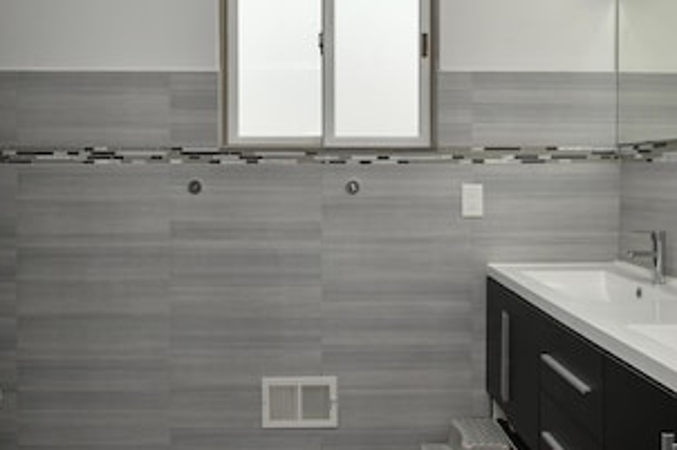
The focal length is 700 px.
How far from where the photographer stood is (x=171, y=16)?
2765mm

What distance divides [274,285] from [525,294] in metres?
1.00

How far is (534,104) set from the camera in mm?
2828

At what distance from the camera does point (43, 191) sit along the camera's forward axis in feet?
9.17

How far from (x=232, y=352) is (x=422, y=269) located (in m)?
0.83

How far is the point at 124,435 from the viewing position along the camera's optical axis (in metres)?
2.85

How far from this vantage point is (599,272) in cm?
274

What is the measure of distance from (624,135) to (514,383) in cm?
109

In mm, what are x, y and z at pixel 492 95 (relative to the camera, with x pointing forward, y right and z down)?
(2816, 621, -528)

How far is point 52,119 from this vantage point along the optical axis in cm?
278

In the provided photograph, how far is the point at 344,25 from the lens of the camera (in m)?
2.85

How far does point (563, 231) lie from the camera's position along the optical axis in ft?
9.38

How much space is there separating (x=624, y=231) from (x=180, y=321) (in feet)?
5.94

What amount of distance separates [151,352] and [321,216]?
0.87m

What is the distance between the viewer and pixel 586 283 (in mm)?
2710

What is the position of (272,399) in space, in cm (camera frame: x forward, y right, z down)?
(285, -26, 70)

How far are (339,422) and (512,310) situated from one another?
0.86m

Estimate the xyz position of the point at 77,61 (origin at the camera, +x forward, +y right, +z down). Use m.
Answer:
(2.77, -1.04, -0.65)
